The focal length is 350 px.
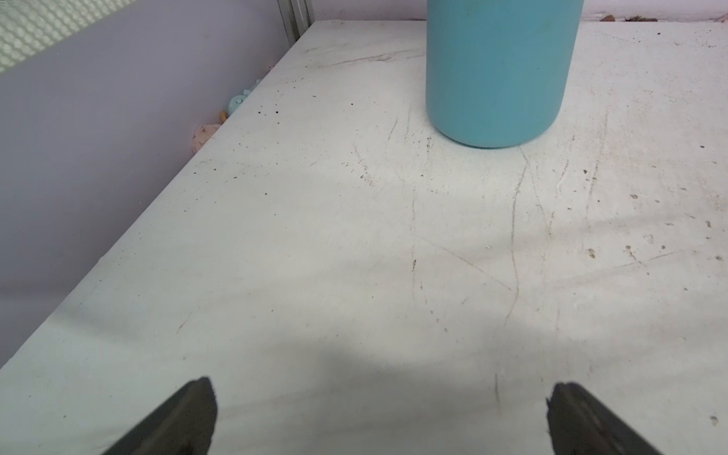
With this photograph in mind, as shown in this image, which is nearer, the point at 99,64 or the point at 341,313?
the point at 341,313

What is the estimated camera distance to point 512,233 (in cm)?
20.0

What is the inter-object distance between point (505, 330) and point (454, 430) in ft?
0.16

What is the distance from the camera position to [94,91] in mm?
258

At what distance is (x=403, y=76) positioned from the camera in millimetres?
324

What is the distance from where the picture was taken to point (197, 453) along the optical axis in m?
0.10

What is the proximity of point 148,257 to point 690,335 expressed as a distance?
11.74 inches

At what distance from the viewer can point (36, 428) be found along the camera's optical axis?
0.18 m

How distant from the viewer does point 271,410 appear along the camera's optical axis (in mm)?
166

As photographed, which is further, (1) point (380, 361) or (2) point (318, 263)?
(2) point (318, 263)

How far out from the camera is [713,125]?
224 mm

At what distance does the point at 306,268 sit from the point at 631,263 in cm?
17.7

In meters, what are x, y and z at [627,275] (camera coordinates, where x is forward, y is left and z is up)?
(0.173, -0.136, -0.023)

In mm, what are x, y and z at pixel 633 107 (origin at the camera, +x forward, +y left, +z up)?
(249, -206, 86)

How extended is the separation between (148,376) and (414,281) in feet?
0.46

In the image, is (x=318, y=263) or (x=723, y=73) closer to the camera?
(x=318, y=263)

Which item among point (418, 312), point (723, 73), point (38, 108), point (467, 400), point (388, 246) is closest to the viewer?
point (467, 400)

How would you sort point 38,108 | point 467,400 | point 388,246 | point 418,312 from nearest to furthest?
point 467,400
point 418,312
point 388,246
point 38,108

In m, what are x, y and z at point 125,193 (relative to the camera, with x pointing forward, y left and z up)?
(0.287, 0.187, 0.026)

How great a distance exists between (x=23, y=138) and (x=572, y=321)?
331mm

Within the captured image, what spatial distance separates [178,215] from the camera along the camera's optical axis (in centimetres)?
25.4

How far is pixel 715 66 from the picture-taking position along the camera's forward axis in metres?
0.26

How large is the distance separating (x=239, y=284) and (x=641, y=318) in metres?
0.21
